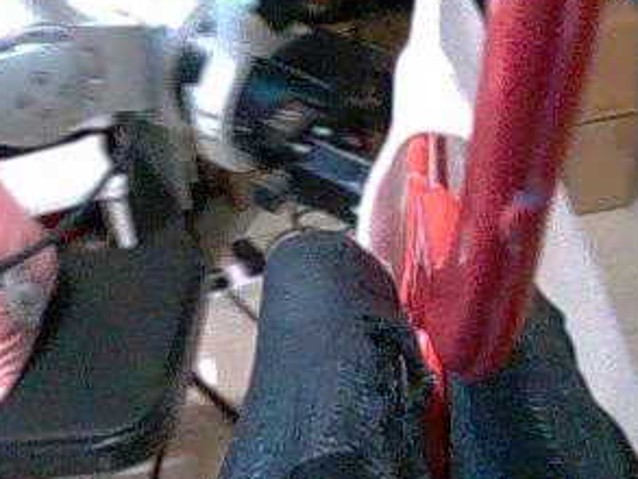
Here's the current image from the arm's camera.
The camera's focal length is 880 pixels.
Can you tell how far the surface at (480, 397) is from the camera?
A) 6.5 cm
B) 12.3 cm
A
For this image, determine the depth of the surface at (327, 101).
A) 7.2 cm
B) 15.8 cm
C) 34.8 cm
C
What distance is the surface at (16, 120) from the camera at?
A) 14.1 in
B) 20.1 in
A
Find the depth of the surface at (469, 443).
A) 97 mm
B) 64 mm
B
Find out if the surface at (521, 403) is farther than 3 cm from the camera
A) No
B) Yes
B
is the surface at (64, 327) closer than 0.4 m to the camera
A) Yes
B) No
B
